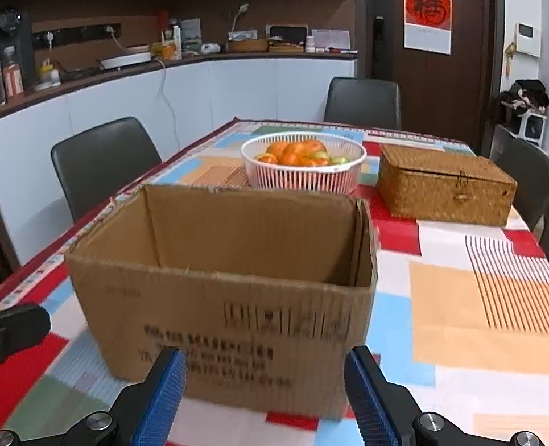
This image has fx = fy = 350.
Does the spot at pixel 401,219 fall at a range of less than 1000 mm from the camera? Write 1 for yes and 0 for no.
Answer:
1
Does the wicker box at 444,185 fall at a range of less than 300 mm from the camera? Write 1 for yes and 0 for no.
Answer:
0
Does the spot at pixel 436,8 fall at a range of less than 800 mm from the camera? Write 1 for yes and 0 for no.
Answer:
0
